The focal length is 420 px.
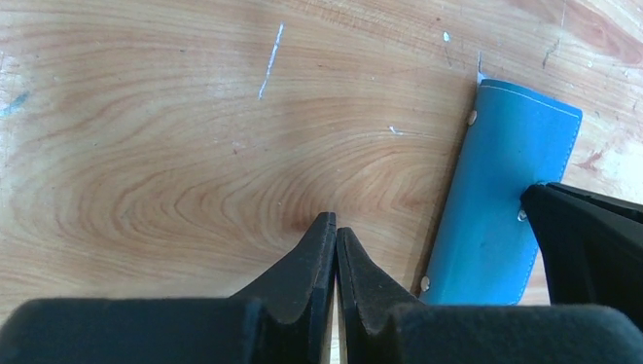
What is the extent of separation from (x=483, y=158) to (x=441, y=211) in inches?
1.20

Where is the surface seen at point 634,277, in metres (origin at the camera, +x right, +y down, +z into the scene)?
(0.099, 0.030, 0.129)

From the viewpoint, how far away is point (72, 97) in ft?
0.334

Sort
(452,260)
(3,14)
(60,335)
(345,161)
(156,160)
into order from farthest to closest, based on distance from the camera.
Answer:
(452,260), (345,161), (156,160), (3,14), (60,335)

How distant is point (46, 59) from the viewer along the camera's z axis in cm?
9.7

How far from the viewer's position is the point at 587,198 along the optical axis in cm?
16.1

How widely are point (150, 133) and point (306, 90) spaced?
0.158 feet

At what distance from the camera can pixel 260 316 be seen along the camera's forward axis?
39 mm

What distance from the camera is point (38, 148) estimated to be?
0.102 meters

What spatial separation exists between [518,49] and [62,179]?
174 mm

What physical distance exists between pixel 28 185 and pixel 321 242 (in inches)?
2.94

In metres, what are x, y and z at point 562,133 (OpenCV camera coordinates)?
(0.108, -0.022, 0.183)

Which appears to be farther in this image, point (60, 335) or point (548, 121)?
point (548, 121)

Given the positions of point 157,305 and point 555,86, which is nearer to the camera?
point 157,305

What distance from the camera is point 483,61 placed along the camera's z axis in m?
0.168

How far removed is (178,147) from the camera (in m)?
0.118

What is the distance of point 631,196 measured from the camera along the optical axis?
10.97 inches

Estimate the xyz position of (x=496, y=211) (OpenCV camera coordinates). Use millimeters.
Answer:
(75, 13, 177)

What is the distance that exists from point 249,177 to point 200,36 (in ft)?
0.142

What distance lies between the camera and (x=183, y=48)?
0.111 metres

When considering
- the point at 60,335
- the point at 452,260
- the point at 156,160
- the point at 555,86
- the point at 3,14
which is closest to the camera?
the point at 60,335

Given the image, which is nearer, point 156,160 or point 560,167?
point 156,160
